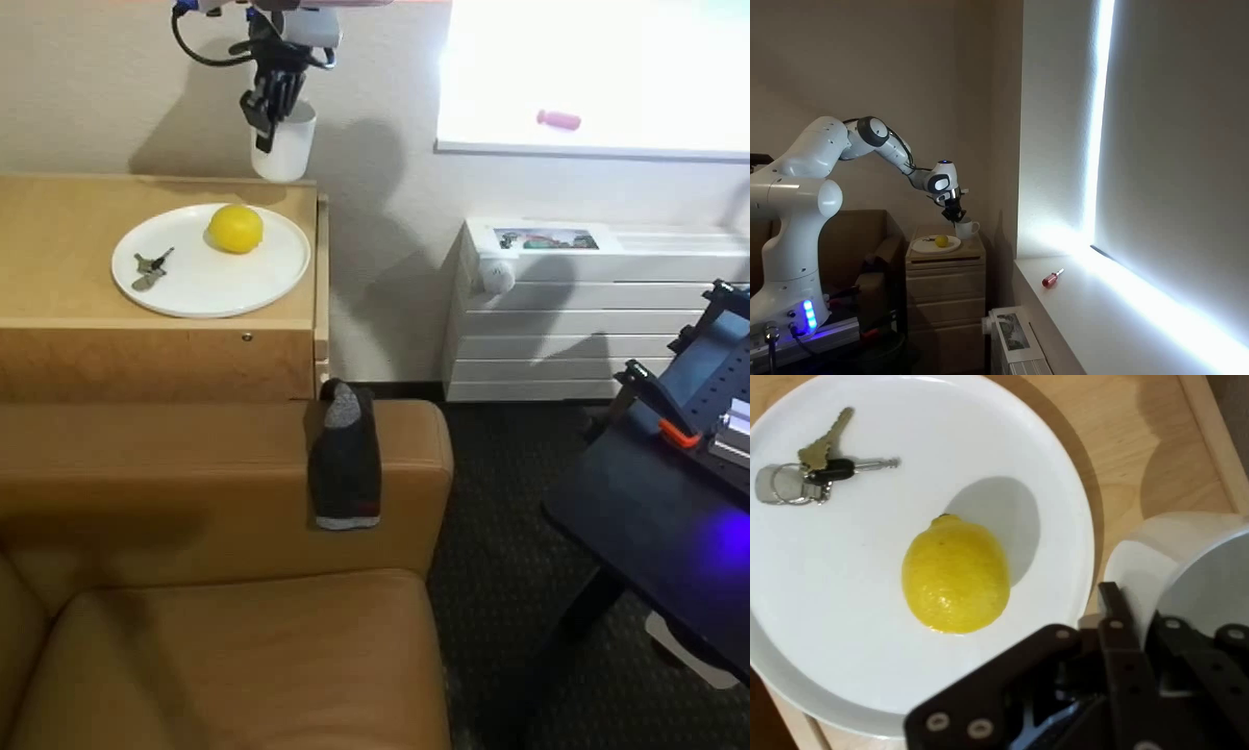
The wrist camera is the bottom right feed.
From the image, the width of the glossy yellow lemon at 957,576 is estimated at 6.7 cm.
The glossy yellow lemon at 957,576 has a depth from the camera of 21.8 cm.
